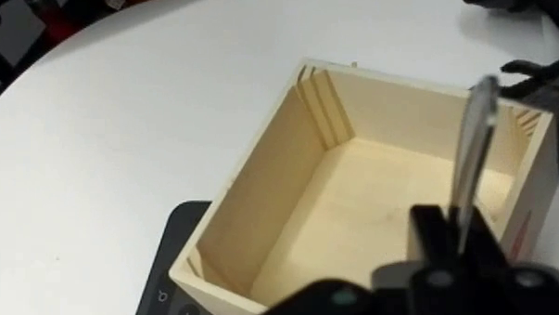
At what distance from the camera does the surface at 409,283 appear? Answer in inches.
The photo places the surface at 409,283 at a depth of 4.9 inches.

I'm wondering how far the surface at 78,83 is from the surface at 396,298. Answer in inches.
A string stretched from the surface at 396,298 to the surface at 78,83 would measure 16.8 inches.

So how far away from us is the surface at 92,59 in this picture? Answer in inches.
From where the picture was taken, the surface at 92,59 is about 20.5 inches away.

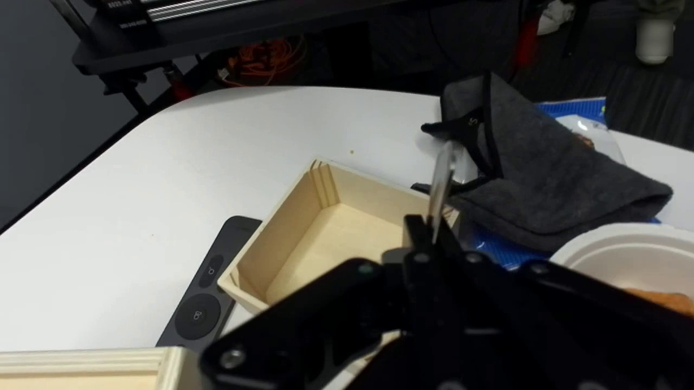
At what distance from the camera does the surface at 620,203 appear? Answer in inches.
The photo places the surface at 620,203 at a depth of 10.4 inches.

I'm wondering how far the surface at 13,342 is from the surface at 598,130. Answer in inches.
A string stretched from the surface at 598,130 to the surface at 13,342 would measure 21.8 inches.

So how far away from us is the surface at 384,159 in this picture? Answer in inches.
From where the picture was taken, the surface at 384,159 is about 15.8 inches away.

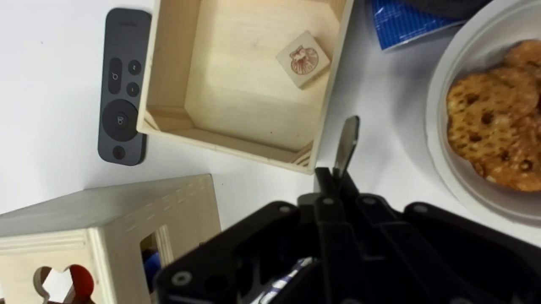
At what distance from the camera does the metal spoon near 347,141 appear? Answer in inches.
The photo places the metal spoon near 347,141 at a depth of 6.1 inches.

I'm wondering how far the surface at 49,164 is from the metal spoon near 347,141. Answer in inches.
A string stretched from the metal spoon near 347,141 to the surface at 49,164 would measure 12.2 inches.

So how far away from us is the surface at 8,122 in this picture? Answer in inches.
From where the picture was taken, the surface at 8,122 is about 12.6 inches away.

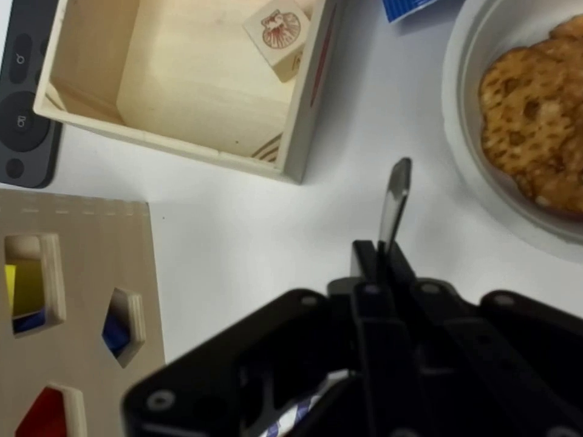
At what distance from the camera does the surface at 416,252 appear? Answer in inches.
The photo places the surface at 416,252 at a depth of 9.9 inches.

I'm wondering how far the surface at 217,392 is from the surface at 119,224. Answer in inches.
A string stretched from the surface at 119,224 to the surface at 217,392 would measure 6.9 inches.

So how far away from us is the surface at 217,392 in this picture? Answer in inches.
From where the picture was taken, the surface at 217,392 is about 3.5 inches away.

